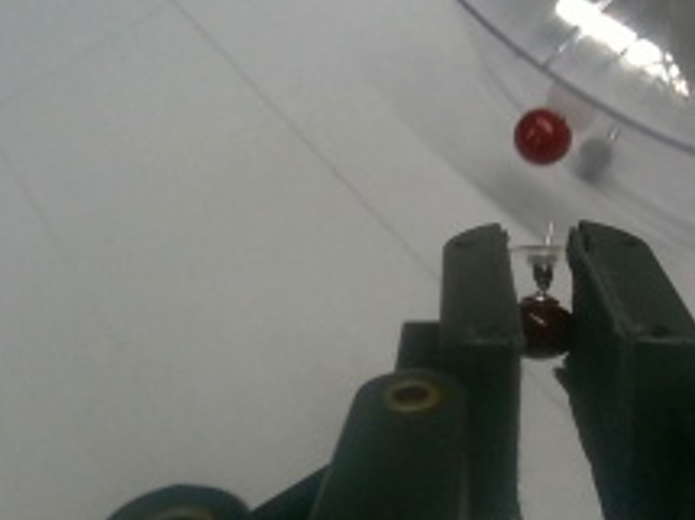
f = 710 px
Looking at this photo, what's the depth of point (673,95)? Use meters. The camera is 0.232 m from point (673,95).
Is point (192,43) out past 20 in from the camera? no
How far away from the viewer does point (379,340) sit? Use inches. The depth is 8.6 in.
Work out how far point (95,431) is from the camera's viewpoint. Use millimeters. Close to 232 mm.
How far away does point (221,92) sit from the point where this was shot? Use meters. Looks like 0.292 m.
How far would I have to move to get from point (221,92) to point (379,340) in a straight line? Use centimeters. Straight line: 13.2 cm.
